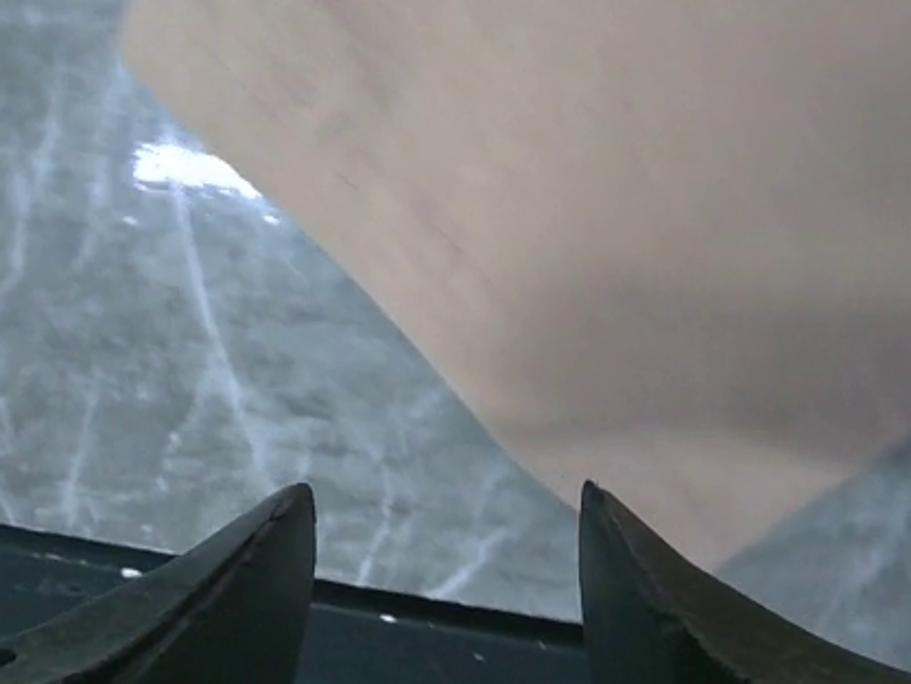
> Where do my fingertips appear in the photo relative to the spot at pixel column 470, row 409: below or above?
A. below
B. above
A
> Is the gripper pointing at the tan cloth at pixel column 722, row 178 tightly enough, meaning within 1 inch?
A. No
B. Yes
A
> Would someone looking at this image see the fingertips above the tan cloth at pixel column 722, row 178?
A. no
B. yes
A
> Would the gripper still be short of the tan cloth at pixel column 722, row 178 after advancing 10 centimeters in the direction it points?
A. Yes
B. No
B
